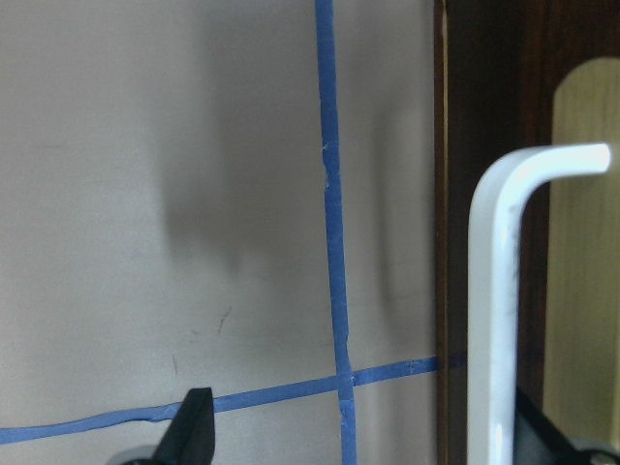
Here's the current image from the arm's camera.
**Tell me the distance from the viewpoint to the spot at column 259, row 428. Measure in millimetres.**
279 millimetres

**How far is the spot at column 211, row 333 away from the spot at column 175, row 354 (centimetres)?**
2.3 centimetres

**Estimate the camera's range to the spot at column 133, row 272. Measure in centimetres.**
24.7 centimetres

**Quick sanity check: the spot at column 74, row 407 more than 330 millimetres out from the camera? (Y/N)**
N

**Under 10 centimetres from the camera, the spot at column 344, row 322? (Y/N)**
N

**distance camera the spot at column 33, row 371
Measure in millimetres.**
245 millimetres

